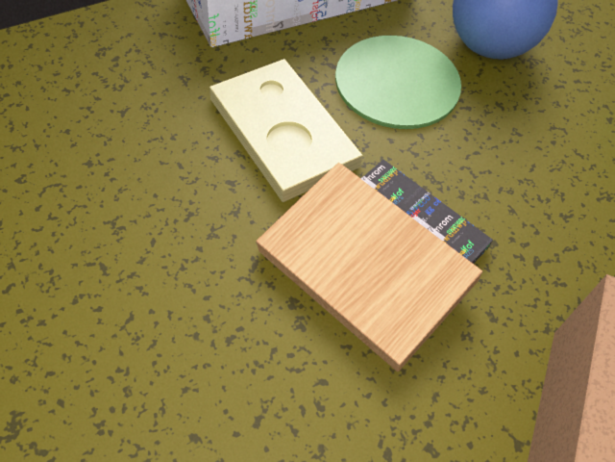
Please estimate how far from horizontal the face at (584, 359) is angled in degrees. 90
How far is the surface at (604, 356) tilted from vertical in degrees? 90
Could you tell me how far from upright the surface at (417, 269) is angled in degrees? 80
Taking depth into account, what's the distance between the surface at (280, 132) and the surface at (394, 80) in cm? 10.2
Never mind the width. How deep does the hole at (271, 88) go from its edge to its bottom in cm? 0.4
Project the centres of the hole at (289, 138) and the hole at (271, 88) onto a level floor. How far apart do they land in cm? 4.7
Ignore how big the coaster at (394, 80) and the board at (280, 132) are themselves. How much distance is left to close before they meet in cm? 2.3
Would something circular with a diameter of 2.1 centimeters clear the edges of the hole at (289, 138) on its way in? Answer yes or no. yes
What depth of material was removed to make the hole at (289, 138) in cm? 0.4
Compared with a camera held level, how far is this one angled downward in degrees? 57
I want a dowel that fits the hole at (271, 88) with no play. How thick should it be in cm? 1.6
